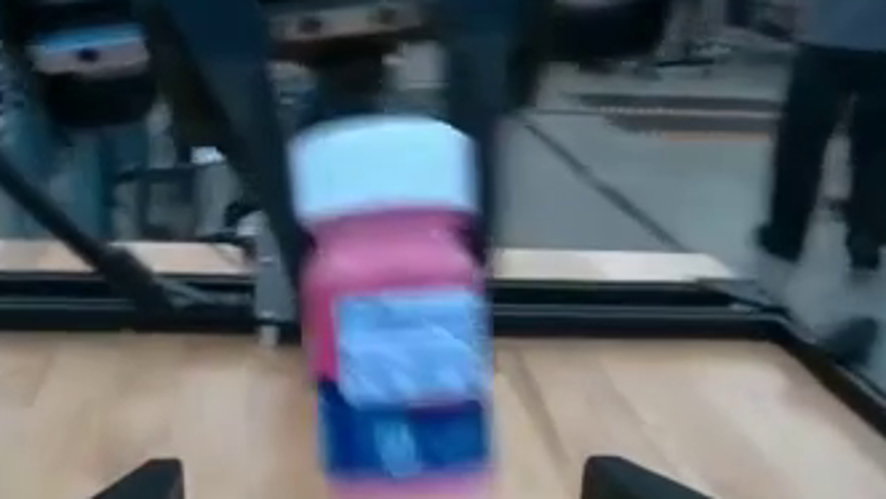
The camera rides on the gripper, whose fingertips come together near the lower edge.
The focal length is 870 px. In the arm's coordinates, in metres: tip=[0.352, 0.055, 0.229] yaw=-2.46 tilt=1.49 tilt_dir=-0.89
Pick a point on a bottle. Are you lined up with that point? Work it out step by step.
Bottle: at (396, 310)
Spot straight below the gripper: below the picture
Gap right in the picture: about 0.004 m
Gap up in the picture: about 0.057 m
Picture right, in the arm's axes = (cos(yaw), sin(yaw)) = (cos(-2.46), sin(-2.46)) = (-0.777, -0.630)
Picture up, in the arm's axes = (-sin(yaw), cos(yaw)) = (0.630, -0.777)
Move = gap right * picture right + gap up * picture up = 0.004 * (-0.777, -0.630) + 0.057 * (0.630, -0.777) = (0.033, -0.047) m
Goal = tip + move = (0.352, 0.055) + (0.033, -0.047) = (0.385, 0.008) m
Distance to move = sqrt(0.033^2 + (-0.047)^2) = 0.057 m
Lined up (within 0.02 m)? 0.057 >= 0.02, so no
